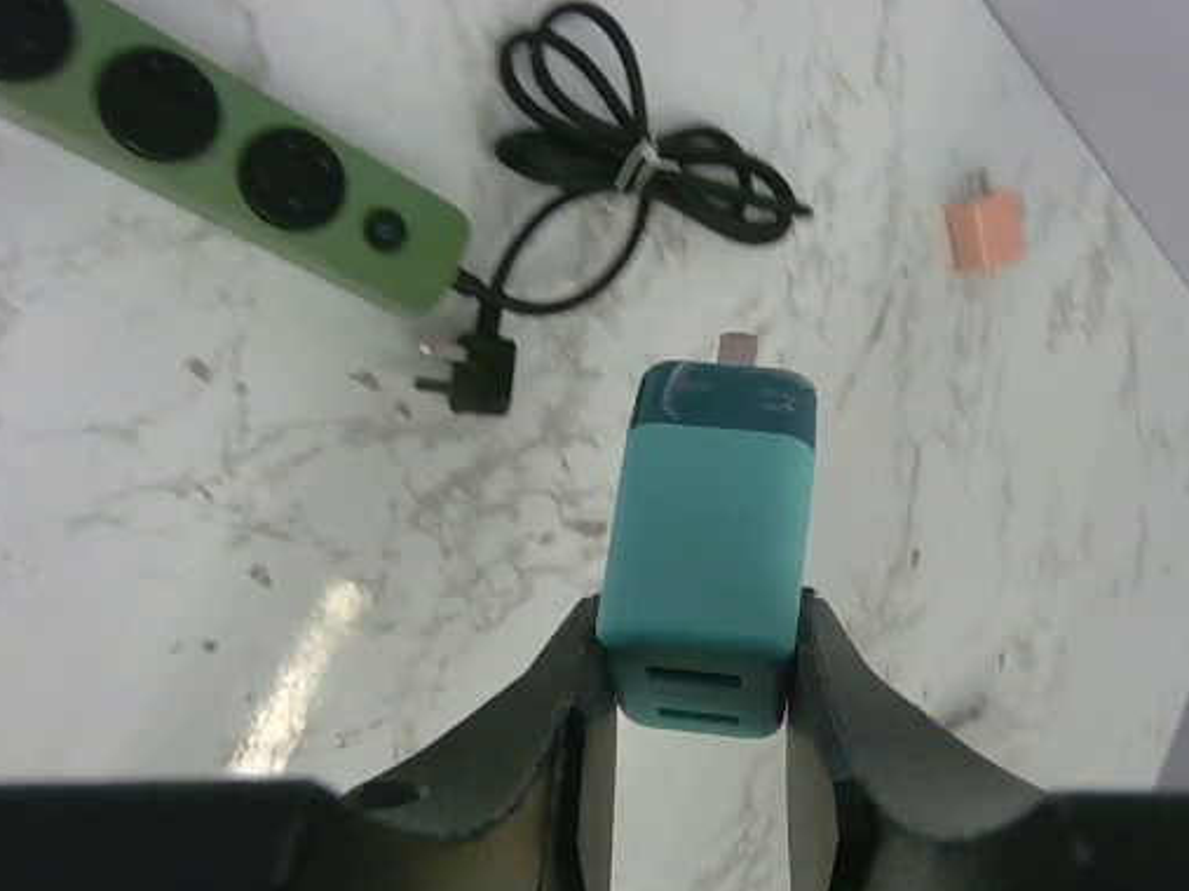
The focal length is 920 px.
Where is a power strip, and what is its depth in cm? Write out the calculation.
Location: (186, 130)
Opposite edges: (161, 192), (223, 71)
Span in pixels = √((223 − 161)² + (192 − 71)²) = 136 px
Actual span ≈ 4.7 cm
Distance = focal length × actual span / span in pixels = 920 × 4.7 / 136 = 31.8 cm
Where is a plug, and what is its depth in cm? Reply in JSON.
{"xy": [707, 540], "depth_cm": 12.0}
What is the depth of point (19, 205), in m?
0.31
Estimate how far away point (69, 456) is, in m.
0.33
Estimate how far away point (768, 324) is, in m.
0.50
